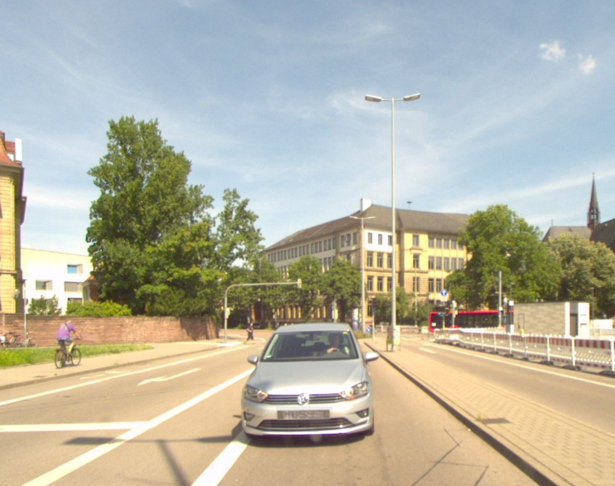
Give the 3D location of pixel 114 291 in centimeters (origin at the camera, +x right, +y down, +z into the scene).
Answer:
(-2430, 652, 6283)

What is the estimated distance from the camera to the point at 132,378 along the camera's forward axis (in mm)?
16035

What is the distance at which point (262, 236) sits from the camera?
169 ft

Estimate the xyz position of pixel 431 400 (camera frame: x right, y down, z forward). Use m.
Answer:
(2.47, 3.09, 9.01)

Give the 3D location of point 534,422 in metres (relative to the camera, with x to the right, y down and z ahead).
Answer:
(3.40, 2.66, 6.66)

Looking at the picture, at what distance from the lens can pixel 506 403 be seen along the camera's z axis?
8.30 metres

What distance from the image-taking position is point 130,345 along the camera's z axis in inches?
1310

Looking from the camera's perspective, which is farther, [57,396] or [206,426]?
[57,396]

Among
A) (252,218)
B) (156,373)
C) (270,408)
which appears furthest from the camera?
(252,218)

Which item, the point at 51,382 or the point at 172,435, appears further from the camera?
the point at 51,382

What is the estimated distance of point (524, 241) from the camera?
72.3 metres

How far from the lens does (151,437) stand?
728 centimetres

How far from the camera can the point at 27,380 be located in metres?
15.2

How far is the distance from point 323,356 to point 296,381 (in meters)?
2.78

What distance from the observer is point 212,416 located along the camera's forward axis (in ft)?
28.7

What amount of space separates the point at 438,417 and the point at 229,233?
44.9 metres

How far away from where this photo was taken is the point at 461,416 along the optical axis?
24.3 ft

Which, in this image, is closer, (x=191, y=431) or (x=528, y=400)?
(x=191, y=431)

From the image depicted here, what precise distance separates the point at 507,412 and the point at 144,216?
48.6 metres

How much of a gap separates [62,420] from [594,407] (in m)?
10.2

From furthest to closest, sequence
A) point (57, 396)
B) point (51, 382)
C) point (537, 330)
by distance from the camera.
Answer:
point (537, 330) > point (51, 382) > point (57, 396)

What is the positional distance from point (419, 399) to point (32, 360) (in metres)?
16.3

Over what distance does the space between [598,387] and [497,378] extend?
264cm
